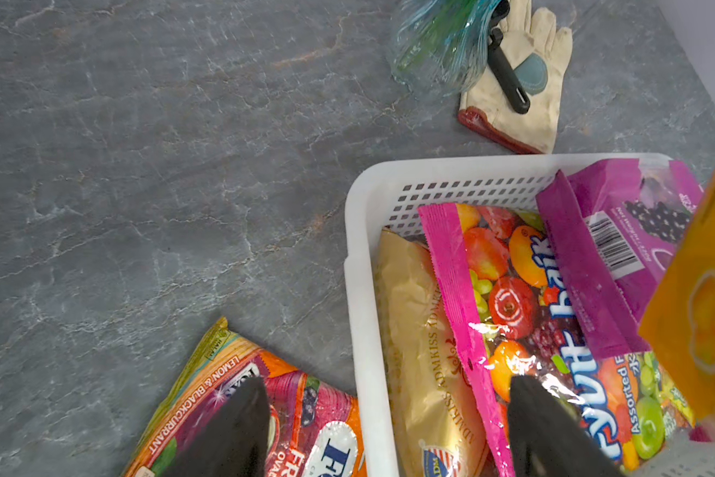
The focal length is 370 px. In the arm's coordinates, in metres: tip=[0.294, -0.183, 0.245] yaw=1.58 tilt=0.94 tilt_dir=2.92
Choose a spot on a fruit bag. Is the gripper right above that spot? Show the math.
Fruit bag: pixel (316, 458)
Spot straight below the gripper: (302, 378)
Error right in the image ~ 0.014 m
Error up in the image ~ -0.048 m
Image right, in the arm's axes = (cos(yaw), sin(yaw)) = (cos(1.58), sin(1.58)) = (-0.009, 1.000)
Image up, in the arm's axes = (-sin(yaw), cos(yaw)) = (-1.000, -0.009)
Move = error right * image right + error up * image up = 0.014 * (-0.009, 1.000) + (-0.048) * (-1.000, -0.009) = (0.048, 0.014) m
New position = tip + move = (0.294, -0.183) + (0.048, 0.014) = (0.342, -0.169) m
Distance to move = sqrt(0.048**2 + 0.014**2) = 0.050 m
Lined up (within 0.02 m)? 0.050 >= 0.02, so no
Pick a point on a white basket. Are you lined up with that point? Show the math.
White basket: pixel (505, 181)
Spot straight below the gripper: (302, 378)
Error right in the image ~ 0.149 m
Error up in the image ~ 0.140 m
Image right, in the arm's axes = (cos(yaw), sin(yaw)) = (cos(1.58), sin(1.58)) = (-0.009, 1.000)
Image up, in the arm's axes = (-sin(yaw), cos(yaw)) = (-1.000, -0.009)
Move = error right * image right + error up * image up = 0.149 * (-0.009, 1.000) + 0.140 * (-1.000, -0.009) = (-0.141, 0.148) m
New position = tip + move = (0.294, -0.183) + (-0.141, 0.148) = (0.153, -0.035) m
Distance to move = sqrt((-0.141)**2 + 0.148**2) = 0.204 m
Lined up (within 0.02 m)? 0.204 >= 0.02, so no
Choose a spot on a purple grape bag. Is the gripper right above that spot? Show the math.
Purple grape bag: pixel (617, 210)
Spot straight below the gripper: (302, 378)
Error right in the image ~ 0.213 m
Error up in the image ~ 0.106 m
Image right, in the arm's axes = (cos(yaw), sin(yaw)) = (cos(1.58), sin(1.58)) = (-0.009, 1.000)
Image up, in the arm's axes = (-sin(yaw), cos(yaw)) = (-1.000, -0.009)
Move = error right * image right + error up * image up = 0.213 * (-0.009, 1.000) + 0.106 * (-1.000, -0.009) = (-0.108, 0.212) m
New position = tip + move = (0.294, -0.183) + (-0.108, 0.212) = (0.186, 0.029) m
Distance to move = sqrt((-0.108)**2 + 0.212**2) = 0.238 m
Lined up (within 0.02 m)? 0.238 >= 0.02, so no
